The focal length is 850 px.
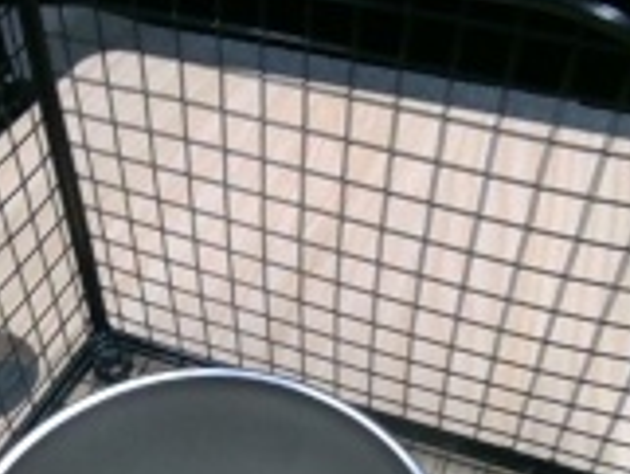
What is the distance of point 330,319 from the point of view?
34.7cm

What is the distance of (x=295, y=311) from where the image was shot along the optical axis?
351 millimetres

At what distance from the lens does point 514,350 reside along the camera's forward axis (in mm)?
336

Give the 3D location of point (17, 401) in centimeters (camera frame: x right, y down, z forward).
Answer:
(-11.1, 6.1, 30.6)

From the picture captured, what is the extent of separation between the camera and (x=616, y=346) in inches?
13.34

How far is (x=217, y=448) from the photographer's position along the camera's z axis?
6.80 inches

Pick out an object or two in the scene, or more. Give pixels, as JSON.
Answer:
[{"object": "basket", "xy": [393, 205]}]

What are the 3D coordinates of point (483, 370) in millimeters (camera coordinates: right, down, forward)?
(63, 51, 328)

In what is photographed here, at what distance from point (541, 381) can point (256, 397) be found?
7.43 inches

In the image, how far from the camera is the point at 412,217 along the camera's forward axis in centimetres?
40.1

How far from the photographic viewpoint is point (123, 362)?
0.316m

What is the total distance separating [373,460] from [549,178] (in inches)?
11.60

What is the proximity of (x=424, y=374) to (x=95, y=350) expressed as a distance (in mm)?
126

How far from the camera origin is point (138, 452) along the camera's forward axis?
0.553ft
